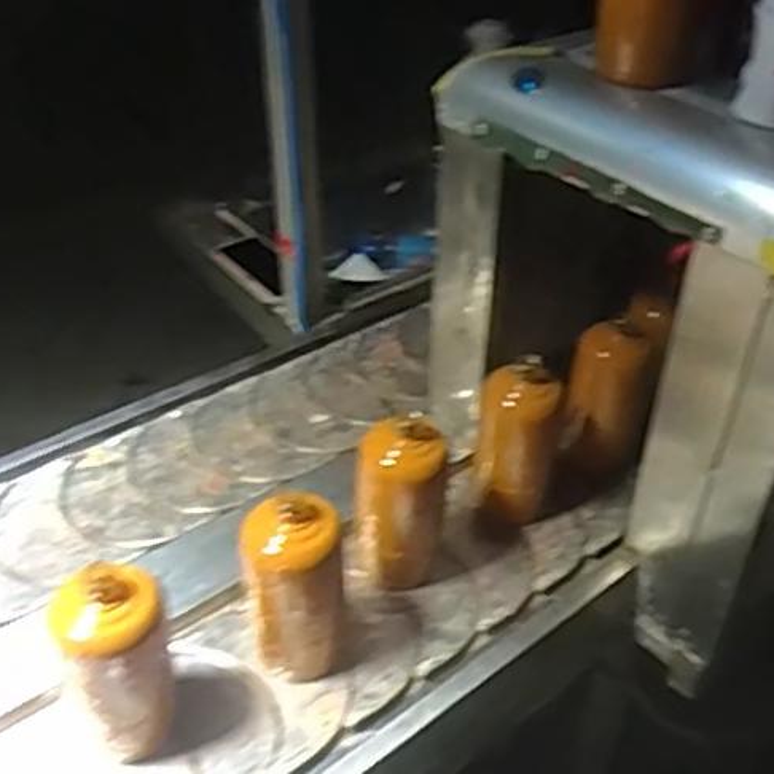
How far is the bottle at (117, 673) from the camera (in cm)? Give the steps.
Edge pixels: (99, 561), (122, 763)
Real span ≈ 15.7 cm
Apparent span = sqrt((122 - 99)^2 + (763 - 561)^2) = 203 px
Focal length ≈ 950 px
Depth = focal length * real span / apparent span = 950 * 15.7 / 203 = 73.5 cm
